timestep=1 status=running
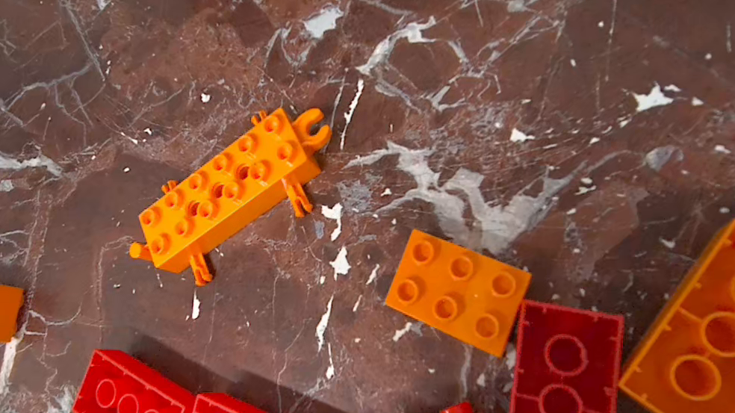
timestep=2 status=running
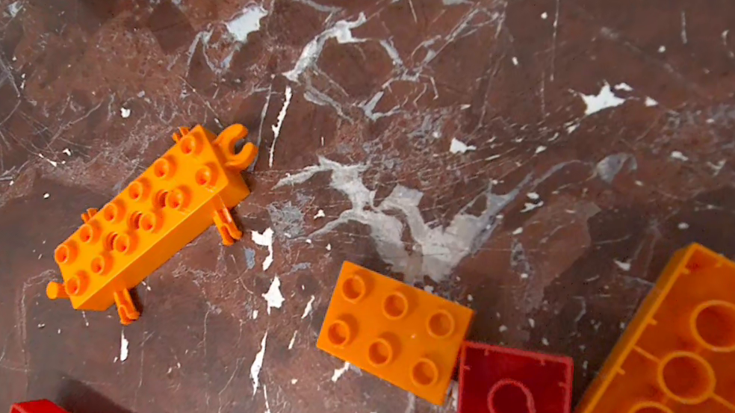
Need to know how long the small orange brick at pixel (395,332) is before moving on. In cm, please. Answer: 4.7 cm
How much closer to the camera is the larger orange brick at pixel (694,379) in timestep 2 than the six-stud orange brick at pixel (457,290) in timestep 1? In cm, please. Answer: 5.5 cm
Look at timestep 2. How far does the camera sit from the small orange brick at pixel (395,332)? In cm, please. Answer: 17.6 cm
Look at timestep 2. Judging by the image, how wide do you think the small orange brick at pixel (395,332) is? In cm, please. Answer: 3.2 cm
